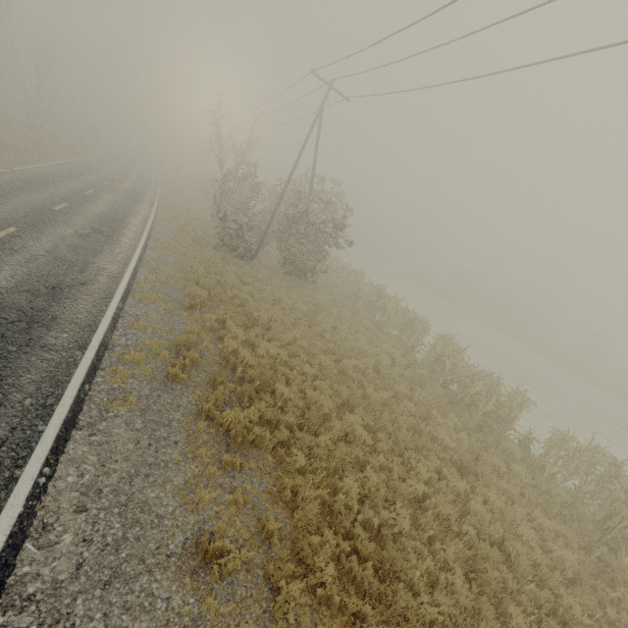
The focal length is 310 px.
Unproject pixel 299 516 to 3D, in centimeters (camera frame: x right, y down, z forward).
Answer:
(-25, 356, 552)

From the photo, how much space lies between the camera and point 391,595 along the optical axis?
4.57 meters

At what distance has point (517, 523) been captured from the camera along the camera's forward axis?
24.0 feet

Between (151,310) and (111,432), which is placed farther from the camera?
(151,310)

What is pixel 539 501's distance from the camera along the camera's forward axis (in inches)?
349

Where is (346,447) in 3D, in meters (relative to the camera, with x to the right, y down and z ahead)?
(0.76, 3.11, 7.28)

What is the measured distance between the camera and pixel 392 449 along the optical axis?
332 inches

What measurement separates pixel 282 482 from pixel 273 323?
7023 mm

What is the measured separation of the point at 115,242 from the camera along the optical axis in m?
13.6

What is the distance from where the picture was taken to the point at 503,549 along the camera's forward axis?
22.6ft

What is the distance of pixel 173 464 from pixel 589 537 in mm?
10564

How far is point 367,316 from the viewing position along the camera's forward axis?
20344 millimetres

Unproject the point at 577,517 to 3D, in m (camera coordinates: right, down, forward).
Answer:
(7.43, 5.74, 8.85)

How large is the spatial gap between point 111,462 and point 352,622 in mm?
4417

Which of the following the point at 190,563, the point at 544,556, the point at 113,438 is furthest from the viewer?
the point at 544,556

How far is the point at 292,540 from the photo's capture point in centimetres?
527

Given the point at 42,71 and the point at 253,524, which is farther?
the point at 42,71

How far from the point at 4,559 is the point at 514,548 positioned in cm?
890

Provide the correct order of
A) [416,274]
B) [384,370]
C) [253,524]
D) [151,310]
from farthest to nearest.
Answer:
[416,274] → [384,370] → [151,310] → [253,524]

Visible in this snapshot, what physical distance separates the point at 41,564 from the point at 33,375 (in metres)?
3.41

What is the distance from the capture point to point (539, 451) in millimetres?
13172

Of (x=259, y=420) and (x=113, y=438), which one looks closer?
(x=113, y=438)
